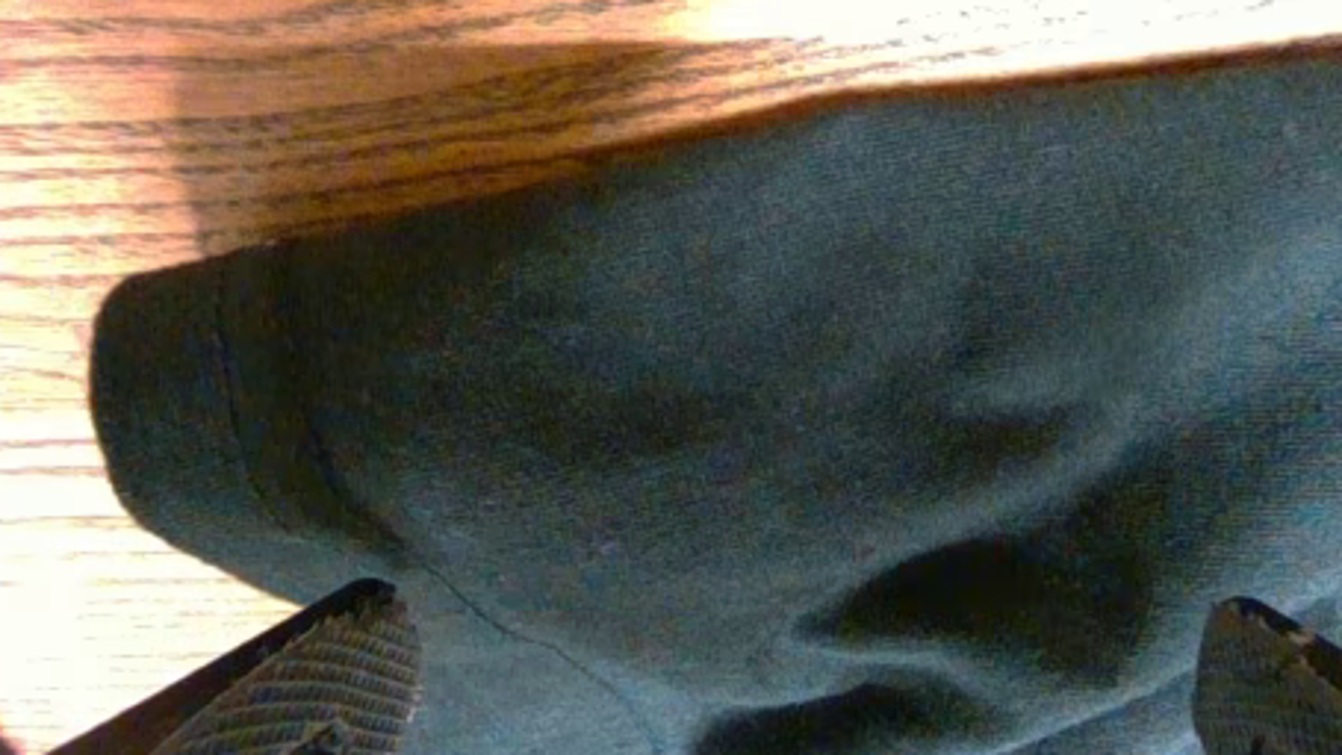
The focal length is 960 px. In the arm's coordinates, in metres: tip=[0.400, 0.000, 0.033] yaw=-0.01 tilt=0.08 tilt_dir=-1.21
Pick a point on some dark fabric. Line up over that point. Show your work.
Dark fabric: at (815, 426)
Going straight down, the gripper lands at: (794, 448)
Offset right in the image ~ 0.003 m
Offset up in the image ~ 0.002 m
Image right, in the arm's axes = (cos(yaw), sin(yaw)) = (cos(-0.01), sin(-0.01)) = (1.000, -0.010)
Image up, in the arm's axes = (-sin(yaw), cos(yaw)) = (0.010, 1.000)
Move = offset right * image right + offset up * image up = 0.003 * (1.000, -0.010) + 0.002 * (0.010, 1.000) = (0.003, 0.002) m
Target = tip + move = (0.400, 0.000) + (0.003, 0.002) = (0.403, 0.002) m
Length of the move = sqrt(0.003**2 + 0.002**2) = 0.004 m
Lined up before moving (within 0.02 m)? 0.004 < 0.02, so yes
